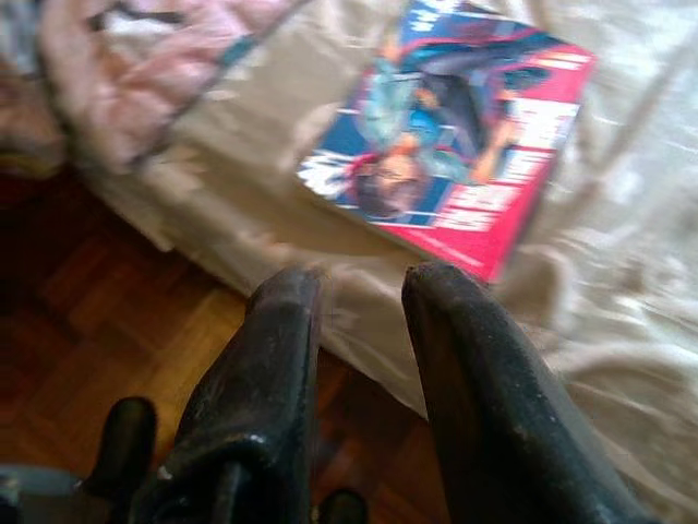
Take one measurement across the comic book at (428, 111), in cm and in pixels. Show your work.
Actual span ~ 14.9 cm
Endpoints: (363, 79), (548, 171)
Span in the image = sqrt((548 - 363)**2 + (171 - 79)**2) = 207 px
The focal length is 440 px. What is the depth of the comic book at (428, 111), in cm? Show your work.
Distance = focal length * actual span / span in the image = 440 * 14.9 / 207 = 31.7 cm
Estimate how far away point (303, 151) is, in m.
0.31
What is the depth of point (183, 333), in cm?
79.0
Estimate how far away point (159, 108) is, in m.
0.32
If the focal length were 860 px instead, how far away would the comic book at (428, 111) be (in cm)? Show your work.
Distance = focal length * actual span / span in the image = 860 * 14.9 / 207 = 61.9 cm
